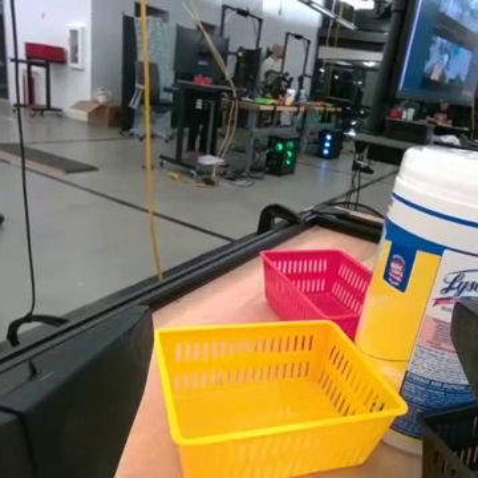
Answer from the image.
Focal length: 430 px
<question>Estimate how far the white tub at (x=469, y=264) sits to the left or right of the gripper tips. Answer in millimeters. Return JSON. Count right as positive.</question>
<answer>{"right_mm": 111}</answer>
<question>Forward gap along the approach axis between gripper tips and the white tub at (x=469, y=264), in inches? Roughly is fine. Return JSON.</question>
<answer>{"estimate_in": 5}</answer>
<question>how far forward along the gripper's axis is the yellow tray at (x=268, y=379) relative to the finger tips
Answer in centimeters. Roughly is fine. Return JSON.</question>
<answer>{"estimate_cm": 20}</answer>
